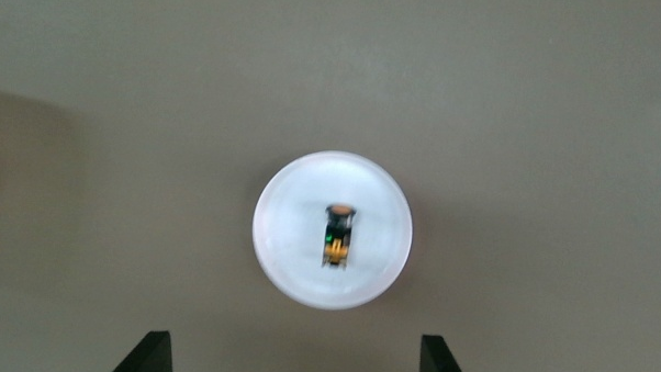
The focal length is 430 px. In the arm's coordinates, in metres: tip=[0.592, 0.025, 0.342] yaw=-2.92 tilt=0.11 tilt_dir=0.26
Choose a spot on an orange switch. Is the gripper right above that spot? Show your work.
Orange switch: at (337, 234)
Going straight down, the gripper lands at: (347, 205)
Offset right in the image ~ -0.011 m
Offset up in the image ~ -0.033 m
Image right, in the arm's axes = (cos(yaw), sin(yaw)) = (cos(-2.92), sin(-2.92)) = (-0.976, -0.220)
Image up, in the arm's axes = (-sin(yaw), cos(yaw)) = (0.220, -0.976)
Move = offset right * image right + offset up * image up = -0.011 * (-0.976, -0.220) + (-0.033) * (0.220, -0.976) = (0.003, 0.035) m
Goal = tip + move = (0.592, 0.025) + (0.003, 0.035) = (0.595, 0.060) m
Distance to move = sqrt(0.003**2 + 0.035**2) = 0.035 m
Lined up (within 0.02 m)? 0.035 >= 0.02, so no
